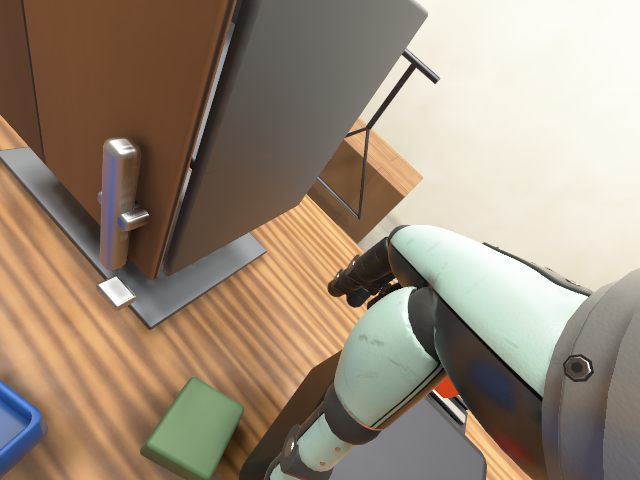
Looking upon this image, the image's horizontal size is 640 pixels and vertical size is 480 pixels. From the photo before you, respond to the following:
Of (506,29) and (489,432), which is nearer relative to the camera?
(489,432)

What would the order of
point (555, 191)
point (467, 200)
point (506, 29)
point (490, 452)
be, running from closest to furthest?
1. point (490, 452)
2. point (506, 29)
3. point (555, 191)
4. point (467, 200)

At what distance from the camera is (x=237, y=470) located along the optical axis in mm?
265

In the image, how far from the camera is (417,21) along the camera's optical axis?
21.2 cm

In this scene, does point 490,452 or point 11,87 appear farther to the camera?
point 490,452

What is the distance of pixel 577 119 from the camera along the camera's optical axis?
1.50 m

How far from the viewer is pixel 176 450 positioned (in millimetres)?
214

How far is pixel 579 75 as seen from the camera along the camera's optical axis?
1437mm

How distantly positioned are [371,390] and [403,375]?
0.039 feet

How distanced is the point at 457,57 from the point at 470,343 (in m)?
2.05

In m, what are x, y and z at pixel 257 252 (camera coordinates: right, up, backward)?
(-0.088, -0.018, -0.411)

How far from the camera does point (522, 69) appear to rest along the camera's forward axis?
1534 millimetres

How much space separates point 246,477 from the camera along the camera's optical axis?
0.20 m

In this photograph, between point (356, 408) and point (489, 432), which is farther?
point (356, 408)

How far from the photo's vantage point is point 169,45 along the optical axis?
114 mm

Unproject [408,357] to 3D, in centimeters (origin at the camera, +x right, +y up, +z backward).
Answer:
(2.5, -3.3, -8.2)

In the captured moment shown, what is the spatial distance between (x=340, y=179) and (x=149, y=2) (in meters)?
1.33

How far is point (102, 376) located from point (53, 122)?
0.21 meters

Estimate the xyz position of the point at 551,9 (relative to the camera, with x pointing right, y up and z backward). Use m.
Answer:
(1.107, 1.102, -1.396)

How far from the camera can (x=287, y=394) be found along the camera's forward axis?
32.8 centimetres

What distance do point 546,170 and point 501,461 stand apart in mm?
1747

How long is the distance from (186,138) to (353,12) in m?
0.10

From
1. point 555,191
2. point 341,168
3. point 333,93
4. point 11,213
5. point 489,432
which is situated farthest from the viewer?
point 555,191
